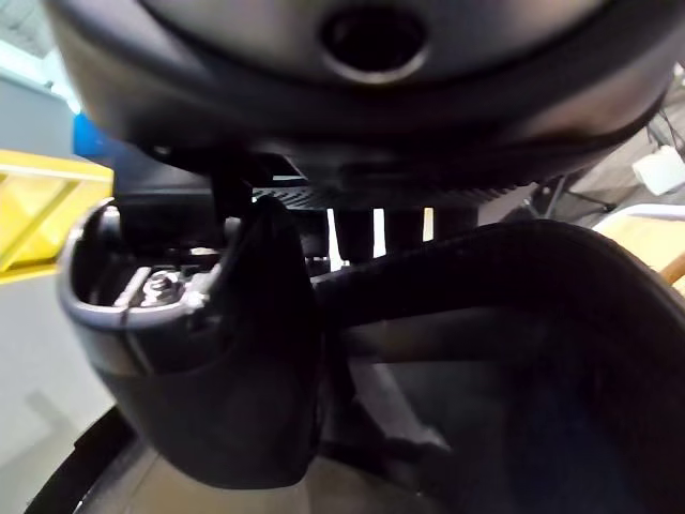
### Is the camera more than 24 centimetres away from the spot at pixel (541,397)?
no

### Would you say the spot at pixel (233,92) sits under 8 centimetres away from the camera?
yes

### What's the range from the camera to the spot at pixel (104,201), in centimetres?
6.7

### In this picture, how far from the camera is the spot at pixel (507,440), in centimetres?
10.2

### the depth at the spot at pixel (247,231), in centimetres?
6.4

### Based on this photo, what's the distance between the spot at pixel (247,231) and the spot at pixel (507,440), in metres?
0.102

